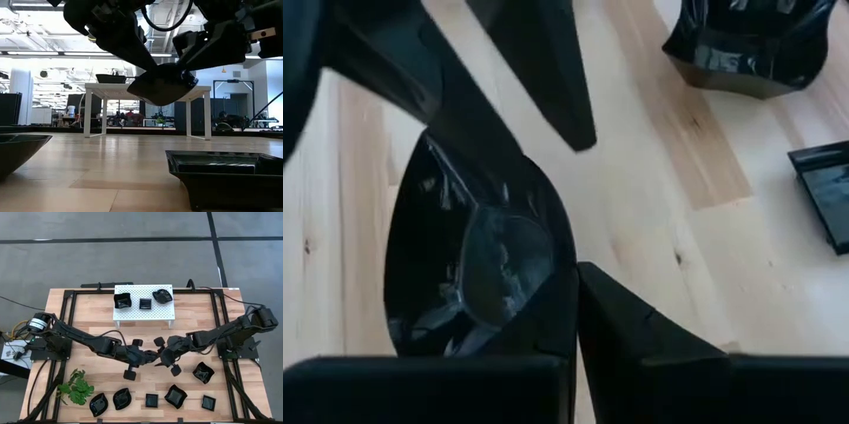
The camera is separated from the leaf-shaped glossy black mini plate @ [473, 262] by 12.3 cm.
Of the surface at [319, 271] and the surface at [467, 121], the one in front from the camera's view is the surface at [467, 121].
The surface at [322, 119] appears at a camera distance of 28.0 cm.
The surface at [584, 40] sits 29.1 cm from the camera.
As the crow flies, the surface at [836, 242] to the leaf-shaped glossy black mini plate @ [473, 262] is 19.5 cm.
